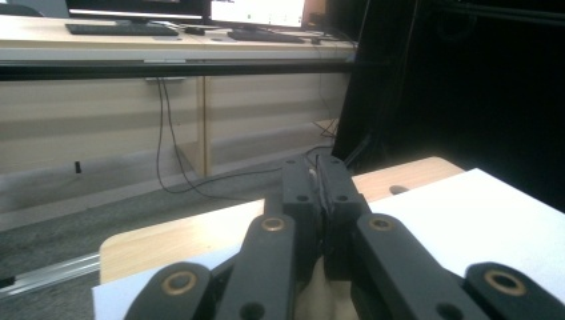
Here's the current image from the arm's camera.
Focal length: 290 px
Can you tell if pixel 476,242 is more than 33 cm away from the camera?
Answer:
yes
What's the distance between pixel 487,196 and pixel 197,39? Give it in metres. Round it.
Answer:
1.27 m
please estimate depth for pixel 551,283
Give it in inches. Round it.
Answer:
17 in
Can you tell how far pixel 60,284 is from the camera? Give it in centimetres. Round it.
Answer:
98 cm
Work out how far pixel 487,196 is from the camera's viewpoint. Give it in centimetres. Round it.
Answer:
61 cm
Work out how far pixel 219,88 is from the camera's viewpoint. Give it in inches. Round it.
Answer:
57 in
